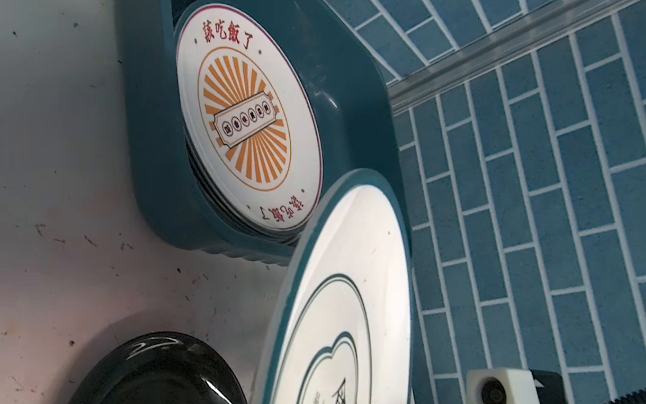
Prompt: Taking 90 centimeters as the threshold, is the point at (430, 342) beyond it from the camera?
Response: Nope

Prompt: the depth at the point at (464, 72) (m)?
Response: The camera is 0.704 meters from the point at (464, 72).

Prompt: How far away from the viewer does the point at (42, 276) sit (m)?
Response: I'd estimate 0.201 meters.

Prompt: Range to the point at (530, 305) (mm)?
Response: Roughly 615 millimeters from the viewpoint.

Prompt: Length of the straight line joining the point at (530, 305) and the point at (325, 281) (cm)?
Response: It comes to 55.6 centimeters.

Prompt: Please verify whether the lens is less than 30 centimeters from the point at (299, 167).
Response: Nope

